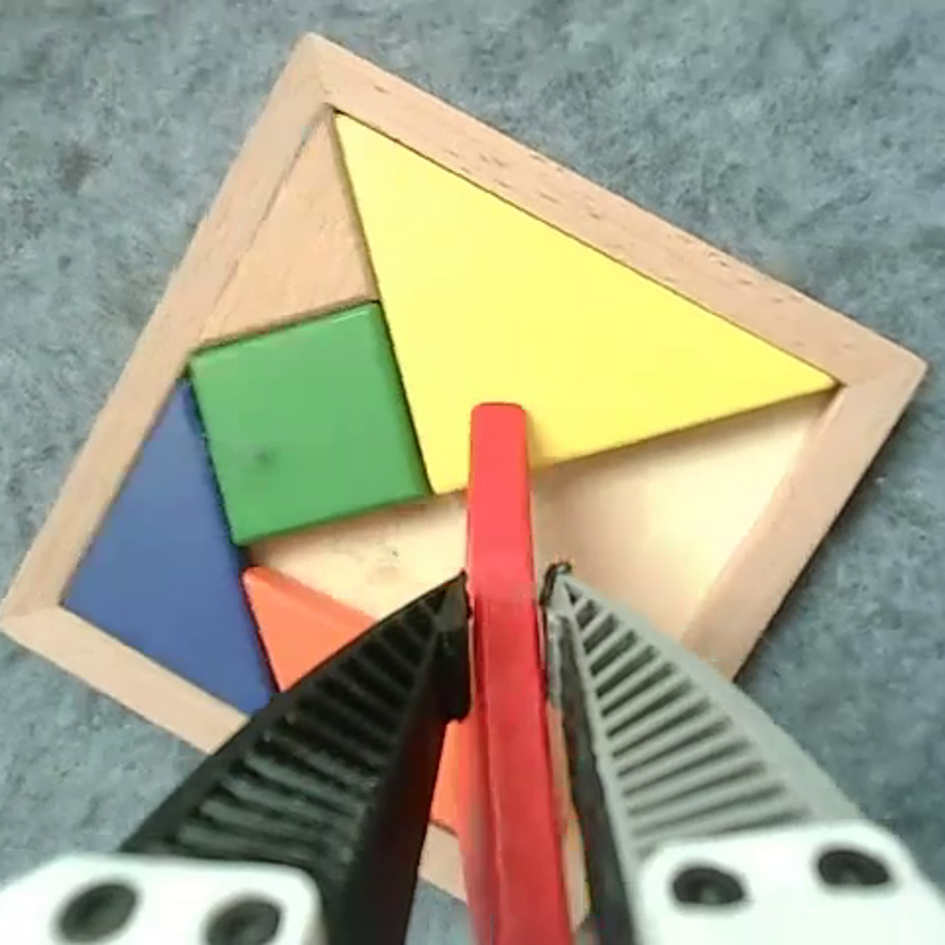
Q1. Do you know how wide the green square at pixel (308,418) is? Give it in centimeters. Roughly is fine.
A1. roughly 4 cm

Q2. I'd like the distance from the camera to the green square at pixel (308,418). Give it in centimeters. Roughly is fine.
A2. Somewhere near 15 cm.

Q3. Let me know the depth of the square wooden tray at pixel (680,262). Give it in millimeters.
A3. That's 145 mm.

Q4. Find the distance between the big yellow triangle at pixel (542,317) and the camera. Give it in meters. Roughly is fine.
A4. Roughly 0.15 m from the viewpoint.

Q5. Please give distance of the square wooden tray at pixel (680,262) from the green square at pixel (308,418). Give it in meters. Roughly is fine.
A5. Just about 0.07 m.

